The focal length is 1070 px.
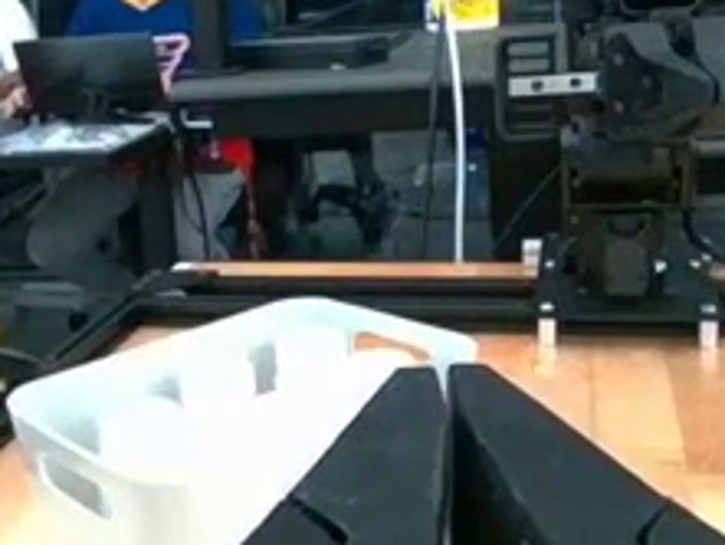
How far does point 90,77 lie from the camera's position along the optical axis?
2357 millimetres

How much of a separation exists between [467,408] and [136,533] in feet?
1.096

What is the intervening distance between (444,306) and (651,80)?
279 millimetres

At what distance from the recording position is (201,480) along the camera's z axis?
16.20 inches

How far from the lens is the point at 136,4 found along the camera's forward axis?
246.8cm

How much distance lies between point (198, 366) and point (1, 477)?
0.430 ft

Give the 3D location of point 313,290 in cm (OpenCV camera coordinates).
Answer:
(-3.9, 1.3, 83.0)

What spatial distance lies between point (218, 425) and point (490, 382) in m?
0.414

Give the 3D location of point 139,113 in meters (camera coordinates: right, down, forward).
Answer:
(-0.503, -0.358, 2.356)

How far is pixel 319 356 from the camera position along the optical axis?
21.44 inches

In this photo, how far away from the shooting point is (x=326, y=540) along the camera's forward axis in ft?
0.225

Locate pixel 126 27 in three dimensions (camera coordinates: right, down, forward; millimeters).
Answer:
(-563, -581, 2481)

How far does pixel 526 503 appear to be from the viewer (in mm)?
75

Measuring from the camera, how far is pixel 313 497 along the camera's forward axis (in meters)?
0.075

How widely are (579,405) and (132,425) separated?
11.21 inches

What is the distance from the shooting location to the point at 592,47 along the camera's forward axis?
1.900 ft

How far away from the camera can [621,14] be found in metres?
0.580
